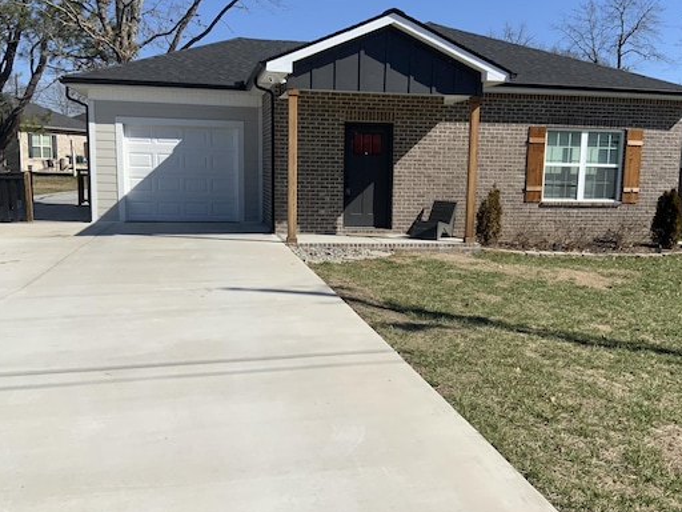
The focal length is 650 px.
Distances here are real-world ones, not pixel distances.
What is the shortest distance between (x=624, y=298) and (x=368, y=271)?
347 cm

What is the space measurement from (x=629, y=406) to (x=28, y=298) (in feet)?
19.6

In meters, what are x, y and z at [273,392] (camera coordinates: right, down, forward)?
(-0.45, 0.91, 4.36)

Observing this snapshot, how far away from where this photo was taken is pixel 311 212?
1328 centimetres

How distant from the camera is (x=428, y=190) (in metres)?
13.7

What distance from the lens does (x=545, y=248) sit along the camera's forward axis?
13192 millimetres

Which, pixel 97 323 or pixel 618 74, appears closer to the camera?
pixel 97 323

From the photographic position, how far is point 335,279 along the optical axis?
8.76 m

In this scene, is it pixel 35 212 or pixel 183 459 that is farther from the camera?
pixel 35 212

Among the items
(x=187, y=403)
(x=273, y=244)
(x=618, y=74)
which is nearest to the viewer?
(x=187, y=403)

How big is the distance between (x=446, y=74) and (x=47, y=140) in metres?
38.0

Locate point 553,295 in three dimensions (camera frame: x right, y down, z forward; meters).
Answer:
(2.72, 0.50, 8.28)

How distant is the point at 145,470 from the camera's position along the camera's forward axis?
3289 millimetres

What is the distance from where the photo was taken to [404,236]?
43.0 feet

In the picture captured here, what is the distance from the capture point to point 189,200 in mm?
15369

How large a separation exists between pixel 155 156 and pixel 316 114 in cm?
420

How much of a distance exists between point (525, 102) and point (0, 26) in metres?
18.6

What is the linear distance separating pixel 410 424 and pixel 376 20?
8467mm

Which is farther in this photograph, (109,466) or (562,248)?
(562,248)

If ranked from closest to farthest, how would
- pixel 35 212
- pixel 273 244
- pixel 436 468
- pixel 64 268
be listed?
pixel 436 468
pixel 64 268
pixel 273 244
pixel 35 212

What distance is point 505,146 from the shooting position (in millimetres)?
13662

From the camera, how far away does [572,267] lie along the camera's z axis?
10.8 m

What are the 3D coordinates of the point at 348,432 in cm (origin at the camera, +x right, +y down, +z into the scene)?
(4, 102, 375)
